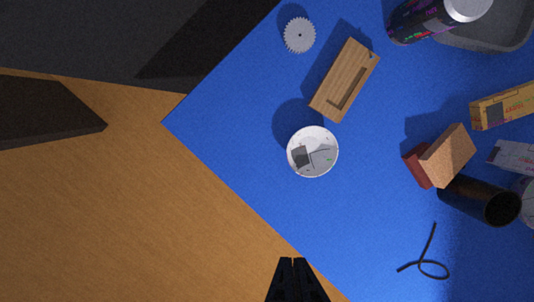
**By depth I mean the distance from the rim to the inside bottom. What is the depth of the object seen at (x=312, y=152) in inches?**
1

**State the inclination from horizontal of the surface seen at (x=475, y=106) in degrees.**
90

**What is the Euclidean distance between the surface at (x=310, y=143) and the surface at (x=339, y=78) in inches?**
5

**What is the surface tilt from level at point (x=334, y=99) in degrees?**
0

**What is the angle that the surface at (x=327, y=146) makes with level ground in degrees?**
43

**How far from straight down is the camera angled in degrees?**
13

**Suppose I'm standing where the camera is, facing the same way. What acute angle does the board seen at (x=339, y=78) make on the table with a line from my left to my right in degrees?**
60

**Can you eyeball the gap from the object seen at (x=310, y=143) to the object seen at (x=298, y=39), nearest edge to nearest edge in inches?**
5

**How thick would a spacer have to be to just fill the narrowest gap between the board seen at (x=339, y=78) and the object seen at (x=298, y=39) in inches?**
2

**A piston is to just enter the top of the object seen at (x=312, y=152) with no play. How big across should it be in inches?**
3

